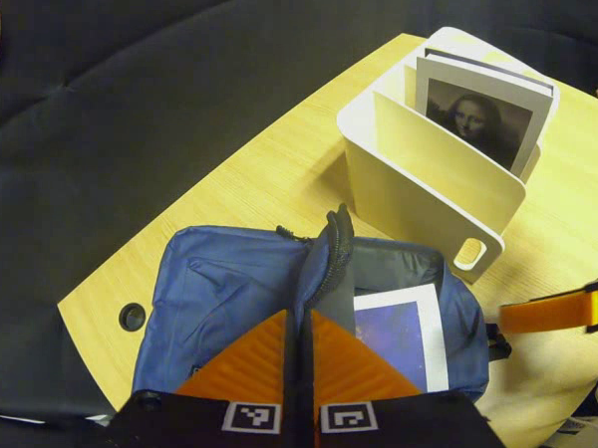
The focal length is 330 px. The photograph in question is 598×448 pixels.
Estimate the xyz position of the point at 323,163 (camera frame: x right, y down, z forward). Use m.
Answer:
(0.043, -0.118, 0.541)

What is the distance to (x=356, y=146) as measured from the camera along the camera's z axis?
13.21 inches

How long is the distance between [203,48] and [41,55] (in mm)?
222

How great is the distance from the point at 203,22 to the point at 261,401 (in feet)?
1.439

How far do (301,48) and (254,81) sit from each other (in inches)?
4.85

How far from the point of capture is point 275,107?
22.55 inches

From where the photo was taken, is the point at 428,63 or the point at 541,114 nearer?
the point at 541,114

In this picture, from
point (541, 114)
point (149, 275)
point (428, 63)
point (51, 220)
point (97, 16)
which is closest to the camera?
point (97, 16)

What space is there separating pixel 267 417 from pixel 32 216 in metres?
0.439

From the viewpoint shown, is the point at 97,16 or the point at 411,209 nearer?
the point at 97,16

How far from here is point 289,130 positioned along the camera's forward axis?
0.589m

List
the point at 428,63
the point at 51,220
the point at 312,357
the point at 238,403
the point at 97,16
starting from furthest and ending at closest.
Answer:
the point at 51,220 > the point at 428,63 > the point at 97,16 > the point at 312,357 > the point at 238,403

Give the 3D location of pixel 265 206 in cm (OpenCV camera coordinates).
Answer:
(-5.4, -3.2, 51.5)

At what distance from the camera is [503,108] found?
0.281 m

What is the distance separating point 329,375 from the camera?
0.316 ft

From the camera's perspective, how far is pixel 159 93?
36.0cm

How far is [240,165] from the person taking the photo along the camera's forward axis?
1.842 feet

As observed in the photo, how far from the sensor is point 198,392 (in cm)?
8.3

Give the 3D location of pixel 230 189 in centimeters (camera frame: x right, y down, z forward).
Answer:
(-11.8, -6.6, 54.0)

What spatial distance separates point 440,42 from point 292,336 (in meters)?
0.543

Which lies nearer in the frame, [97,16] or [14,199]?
[97,16]

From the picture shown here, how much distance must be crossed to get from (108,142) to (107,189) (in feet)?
0.291

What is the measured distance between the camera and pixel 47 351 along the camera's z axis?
1.363 ft
